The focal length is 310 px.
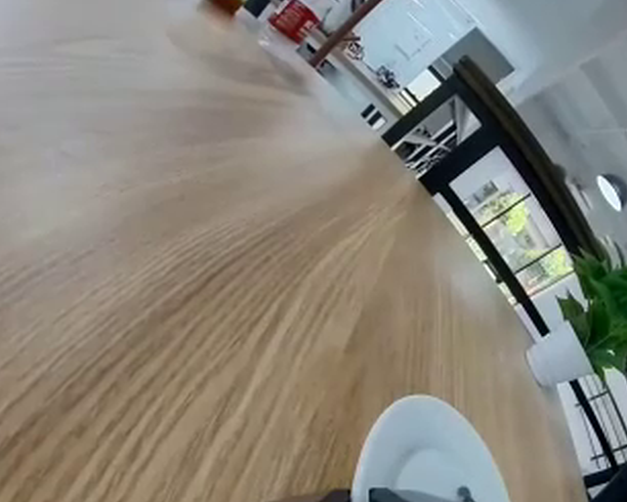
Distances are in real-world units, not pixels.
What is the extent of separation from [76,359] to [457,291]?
0.365 m

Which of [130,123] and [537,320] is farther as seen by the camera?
[537,320]

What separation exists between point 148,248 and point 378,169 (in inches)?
14.23

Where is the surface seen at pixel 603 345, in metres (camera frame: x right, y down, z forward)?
(0.455, 0.119, 0.349)

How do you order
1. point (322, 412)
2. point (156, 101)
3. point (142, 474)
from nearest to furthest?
point (142, 474) → point (322, 412) → point (156, 101)

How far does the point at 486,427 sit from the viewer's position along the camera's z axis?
0.643ft

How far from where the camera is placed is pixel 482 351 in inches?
11.43

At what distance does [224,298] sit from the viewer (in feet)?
0.401

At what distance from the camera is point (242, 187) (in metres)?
0.182

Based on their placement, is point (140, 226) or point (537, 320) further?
point (537, 320)

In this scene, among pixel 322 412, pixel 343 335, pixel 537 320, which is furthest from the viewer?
pixel 537 320

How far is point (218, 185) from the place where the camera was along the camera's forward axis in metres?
0.168

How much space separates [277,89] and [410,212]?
22.0 cm

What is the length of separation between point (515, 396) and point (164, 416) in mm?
368

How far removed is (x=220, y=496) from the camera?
70mm

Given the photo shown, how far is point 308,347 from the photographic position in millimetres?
133

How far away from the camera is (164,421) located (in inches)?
3.03

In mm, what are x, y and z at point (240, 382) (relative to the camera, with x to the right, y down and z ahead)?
(-27, 44, 101)

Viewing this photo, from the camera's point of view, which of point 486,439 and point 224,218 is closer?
point 224,218

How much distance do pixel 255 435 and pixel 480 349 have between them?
28.5cm

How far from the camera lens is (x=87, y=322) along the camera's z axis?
0.271 feet

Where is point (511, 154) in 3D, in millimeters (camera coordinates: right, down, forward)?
(434, -243, 640)

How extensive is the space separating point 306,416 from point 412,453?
0.200ft
